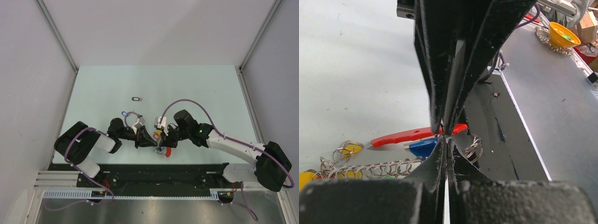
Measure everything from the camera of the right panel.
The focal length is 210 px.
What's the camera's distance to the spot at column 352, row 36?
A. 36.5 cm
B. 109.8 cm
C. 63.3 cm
A. 36.5 cm
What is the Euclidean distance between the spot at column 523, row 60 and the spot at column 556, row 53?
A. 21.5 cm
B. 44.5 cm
A. 21.5 cm
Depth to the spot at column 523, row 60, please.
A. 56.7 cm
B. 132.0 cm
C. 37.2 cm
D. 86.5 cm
A. 56.7 cm
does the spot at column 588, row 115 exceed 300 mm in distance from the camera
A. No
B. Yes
B. Yes
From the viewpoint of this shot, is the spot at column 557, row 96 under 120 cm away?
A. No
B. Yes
B. Yes
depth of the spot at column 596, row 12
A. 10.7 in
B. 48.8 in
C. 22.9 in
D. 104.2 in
D. 104.2 in
